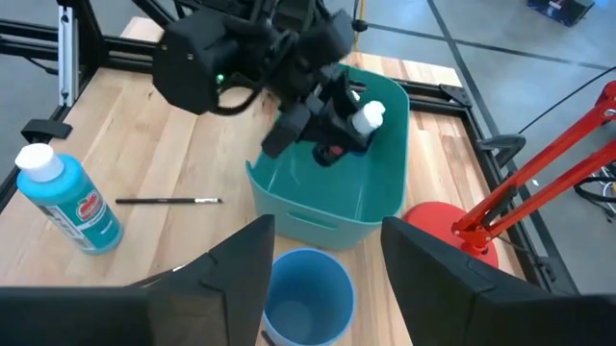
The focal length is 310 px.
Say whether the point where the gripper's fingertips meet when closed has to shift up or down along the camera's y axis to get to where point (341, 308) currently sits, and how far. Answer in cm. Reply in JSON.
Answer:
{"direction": "down", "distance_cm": 10.7}

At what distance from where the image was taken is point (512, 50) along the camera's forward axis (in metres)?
2.75

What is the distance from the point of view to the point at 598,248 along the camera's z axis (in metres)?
1.62

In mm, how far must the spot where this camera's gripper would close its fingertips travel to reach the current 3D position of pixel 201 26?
220

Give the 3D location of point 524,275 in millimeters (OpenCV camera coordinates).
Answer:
(325, 149, 460)

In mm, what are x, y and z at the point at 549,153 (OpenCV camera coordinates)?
(227, -20, 288)

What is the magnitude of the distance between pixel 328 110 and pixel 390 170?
176 mm

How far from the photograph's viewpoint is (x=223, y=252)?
0.07 meters

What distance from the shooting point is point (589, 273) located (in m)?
1.52

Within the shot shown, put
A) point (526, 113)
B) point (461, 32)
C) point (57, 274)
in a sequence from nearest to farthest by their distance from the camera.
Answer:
point (57, 274) → point (526, 113) → point (461, 32)

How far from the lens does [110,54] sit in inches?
22.56

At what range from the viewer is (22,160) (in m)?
0.26

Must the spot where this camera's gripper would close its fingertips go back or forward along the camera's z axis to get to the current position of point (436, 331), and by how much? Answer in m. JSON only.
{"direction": "back", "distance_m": 0.037}

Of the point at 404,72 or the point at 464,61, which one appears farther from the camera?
the point at 464,61

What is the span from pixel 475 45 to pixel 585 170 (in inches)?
115.25

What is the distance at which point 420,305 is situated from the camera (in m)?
0.08

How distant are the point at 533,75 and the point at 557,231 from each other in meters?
1.53

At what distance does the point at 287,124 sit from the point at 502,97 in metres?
2.54

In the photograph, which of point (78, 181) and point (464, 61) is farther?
point (464, 61)

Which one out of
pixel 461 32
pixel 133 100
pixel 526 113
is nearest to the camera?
pixel 133 100

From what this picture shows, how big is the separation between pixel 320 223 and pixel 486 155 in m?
0.40

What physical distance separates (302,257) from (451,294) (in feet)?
0.80

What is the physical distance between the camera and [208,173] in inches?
18.62

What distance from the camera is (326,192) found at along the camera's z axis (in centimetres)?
48.7

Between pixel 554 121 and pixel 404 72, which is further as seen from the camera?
pixel 554 121

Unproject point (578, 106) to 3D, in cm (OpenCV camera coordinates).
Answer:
(211.0, -53.4, 238.4)

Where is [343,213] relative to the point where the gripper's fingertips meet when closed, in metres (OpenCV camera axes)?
(0.046, 0.040, 0.360)
